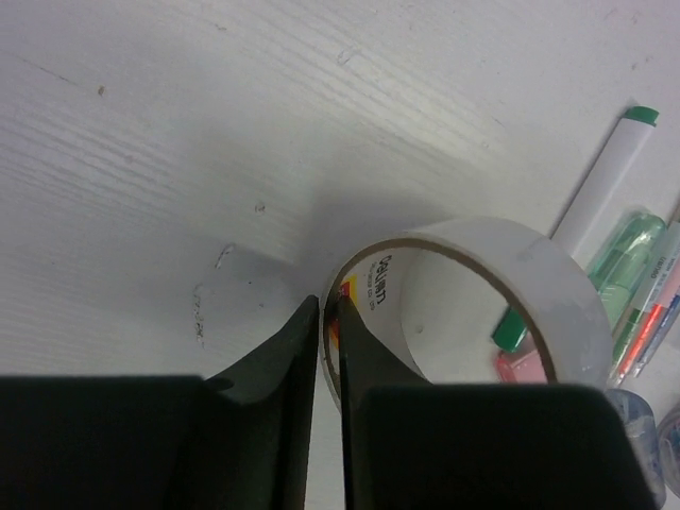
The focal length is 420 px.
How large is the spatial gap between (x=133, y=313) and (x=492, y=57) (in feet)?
0.543

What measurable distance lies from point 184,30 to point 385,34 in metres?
0.065

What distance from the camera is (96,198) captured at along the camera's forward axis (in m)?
0.137

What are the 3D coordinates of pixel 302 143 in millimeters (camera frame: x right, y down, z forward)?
(-16, -41, 148)

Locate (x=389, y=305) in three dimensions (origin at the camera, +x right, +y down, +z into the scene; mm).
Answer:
(18, 20, 173)

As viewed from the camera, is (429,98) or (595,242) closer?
(429,98)

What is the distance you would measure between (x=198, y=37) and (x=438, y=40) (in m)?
0.082

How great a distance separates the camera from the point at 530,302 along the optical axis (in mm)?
99

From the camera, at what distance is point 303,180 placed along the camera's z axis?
15.2cm

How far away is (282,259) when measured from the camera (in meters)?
0.162

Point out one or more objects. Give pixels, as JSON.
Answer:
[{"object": "tape ring", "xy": [531, 265]}]

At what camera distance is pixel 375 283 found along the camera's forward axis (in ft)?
0.506

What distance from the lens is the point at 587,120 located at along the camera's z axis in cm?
17.4

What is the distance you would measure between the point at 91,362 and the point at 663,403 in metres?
0.326

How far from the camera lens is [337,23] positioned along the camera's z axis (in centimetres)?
13.7

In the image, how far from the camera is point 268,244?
158 millimetres

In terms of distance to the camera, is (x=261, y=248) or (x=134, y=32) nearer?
(x=134, y=32)
